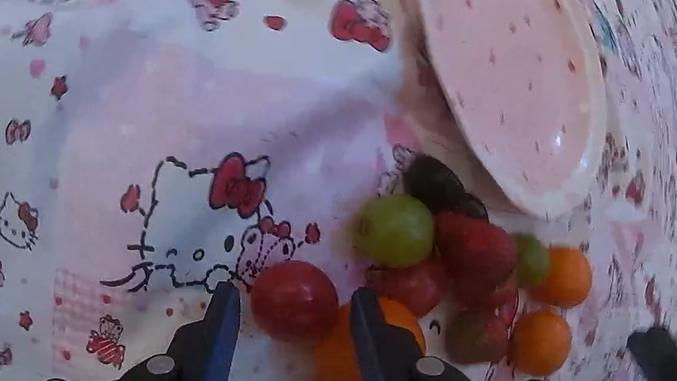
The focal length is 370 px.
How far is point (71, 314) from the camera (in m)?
0.109
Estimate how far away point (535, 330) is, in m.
0.172
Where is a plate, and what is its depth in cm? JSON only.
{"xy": [516, 62], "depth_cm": 19.6}
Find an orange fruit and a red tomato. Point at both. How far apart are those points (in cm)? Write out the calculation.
Orange fruit: at (539, 336), depth ≈ 16.9 cm
Red tomato: at (292, 298), depth ≈ 11.1 cm
Difference in the image plane ≈ 14.9 cm
Depth difference = 16.9 − 11.1 = 5.8 cm
Distance = √(difference in the image plane² + depth difference²) = √(14.9² + 5.8²) = 16.0 cm
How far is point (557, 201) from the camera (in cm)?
18.2
